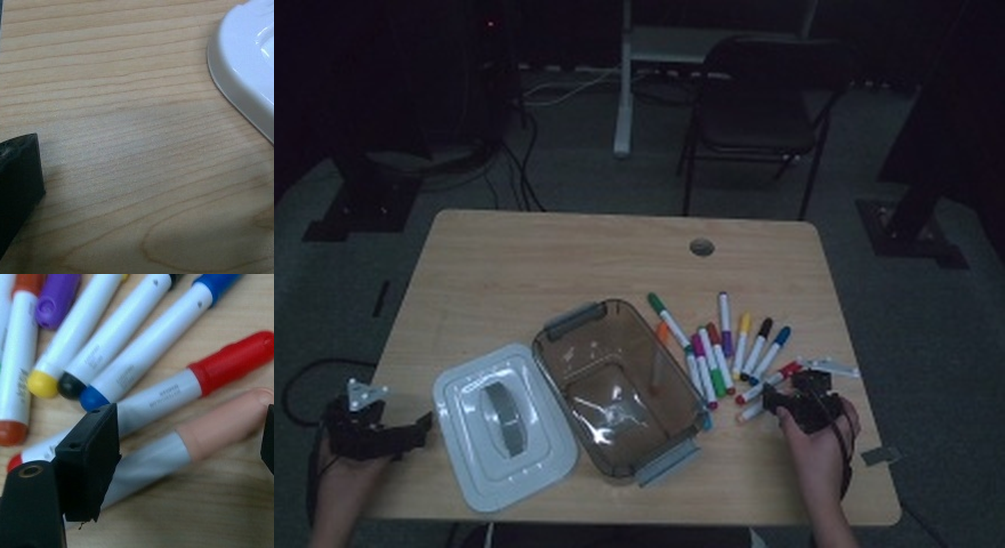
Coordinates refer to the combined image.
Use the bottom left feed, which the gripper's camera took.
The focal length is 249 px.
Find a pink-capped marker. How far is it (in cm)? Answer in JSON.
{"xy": [210, 431], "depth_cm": 10.9}
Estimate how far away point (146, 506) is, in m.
0.105
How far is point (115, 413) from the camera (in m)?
0.091
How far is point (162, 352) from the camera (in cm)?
12.8
